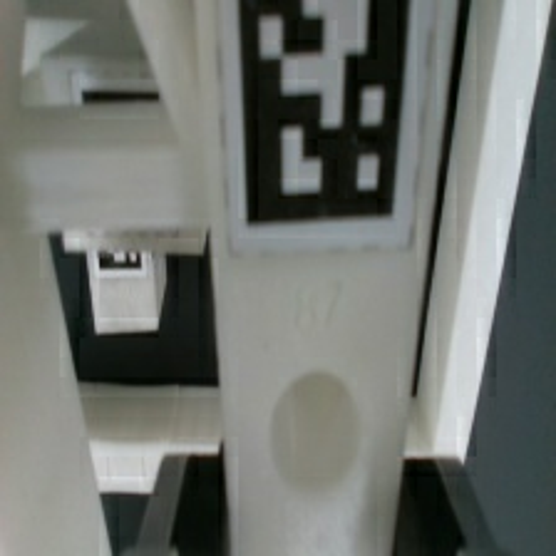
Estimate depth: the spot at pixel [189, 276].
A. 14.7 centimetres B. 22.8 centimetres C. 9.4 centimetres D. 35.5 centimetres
B

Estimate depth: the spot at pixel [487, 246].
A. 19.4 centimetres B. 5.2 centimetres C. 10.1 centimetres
A

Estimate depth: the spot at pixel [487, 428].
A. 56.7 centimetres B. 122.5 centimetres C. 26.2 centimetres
C

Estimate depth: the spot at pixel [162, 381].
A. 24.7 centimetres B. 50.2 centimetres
A

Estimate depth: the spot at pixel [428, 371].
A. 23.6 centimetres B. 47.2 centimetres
A

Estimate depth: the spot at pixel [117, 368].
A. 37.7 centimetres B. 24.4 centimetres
B

